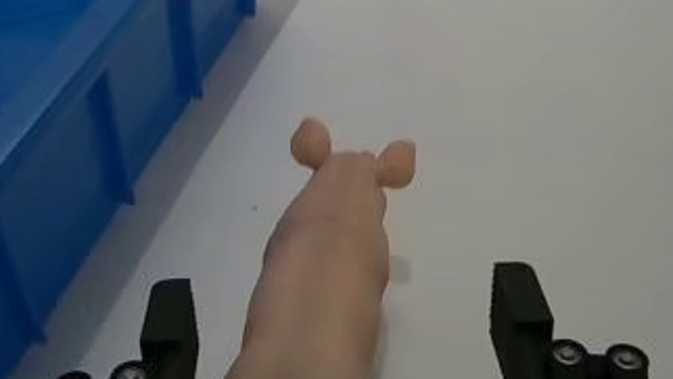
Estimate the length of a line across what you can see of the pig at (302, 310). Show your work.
Actual size ≈ 2.9 cm
Endpoints: (252, 299), (384, 330)
Size in pixels = √((384 − 252)² + (330 − 299)²) = 136 px
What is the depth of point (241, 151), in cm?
26.2
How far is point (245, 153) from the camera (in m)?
0.26
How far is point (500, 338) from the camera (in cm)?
16.6
